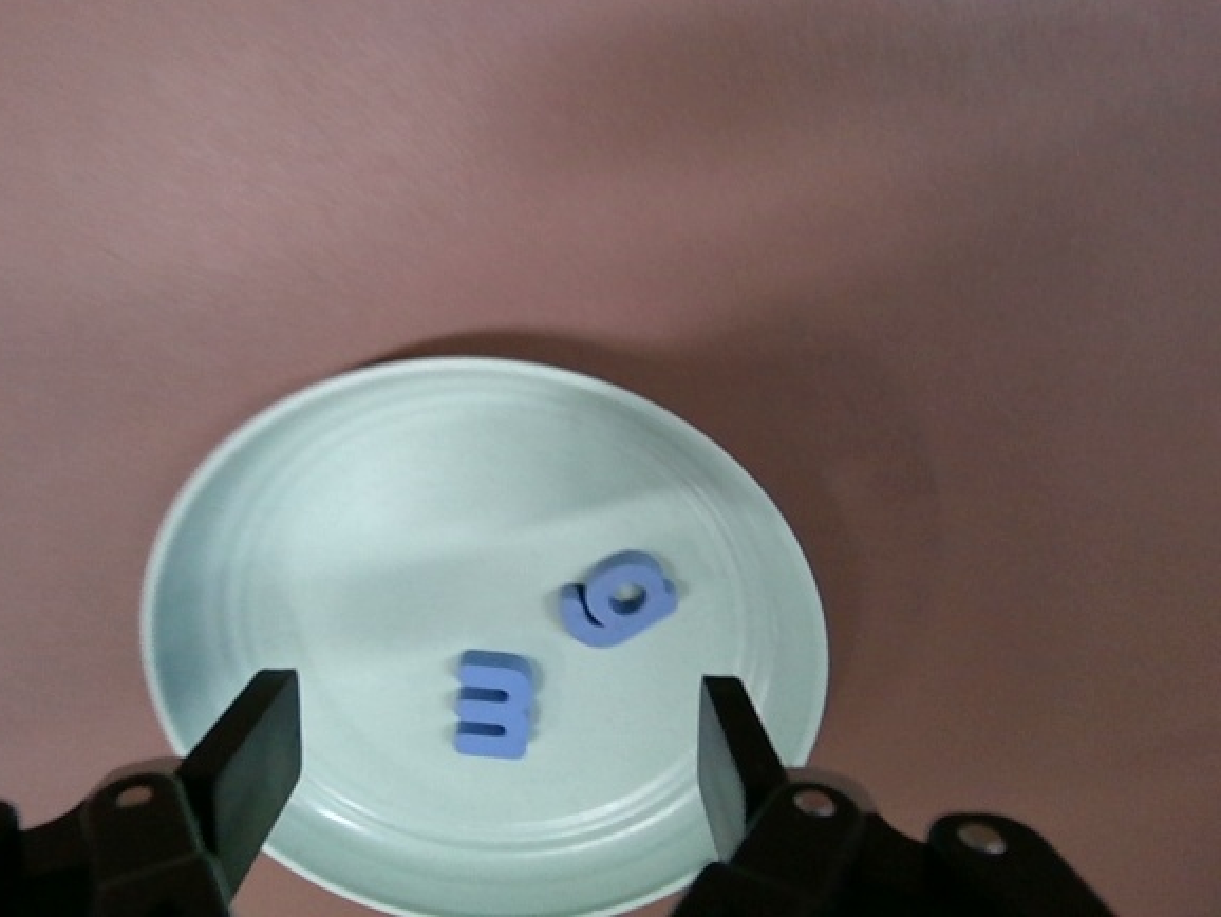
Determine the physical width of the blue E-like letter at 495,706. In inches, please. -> ~0.9in
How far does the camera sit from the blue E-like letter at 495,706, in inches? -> ~10.3in
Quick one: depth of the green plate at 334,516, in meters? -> ~0.249m
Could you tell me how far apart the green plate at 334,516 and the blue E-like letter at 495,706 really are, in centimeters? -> ~8.0cm
